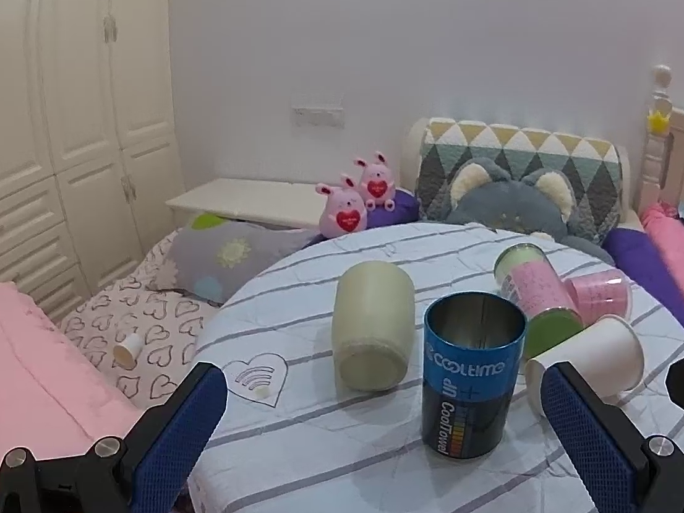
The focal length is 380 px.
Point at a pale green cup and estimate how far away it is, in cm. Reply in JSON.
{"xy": [373, 335], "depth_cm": 28.9}
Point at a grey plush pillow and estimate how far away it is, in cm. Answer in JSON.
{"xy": [507, 206], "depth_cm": 99.9}
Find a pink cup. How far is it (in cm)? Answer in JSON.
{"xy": [602, 294], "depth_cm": 35.0}
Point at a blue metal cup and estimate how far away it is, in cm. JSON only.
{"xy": [472, 374], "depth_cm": 20.8}
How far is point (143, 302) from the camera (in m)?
1.137
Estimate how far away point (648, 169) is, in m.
1.047
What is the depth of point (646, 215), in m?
1.060
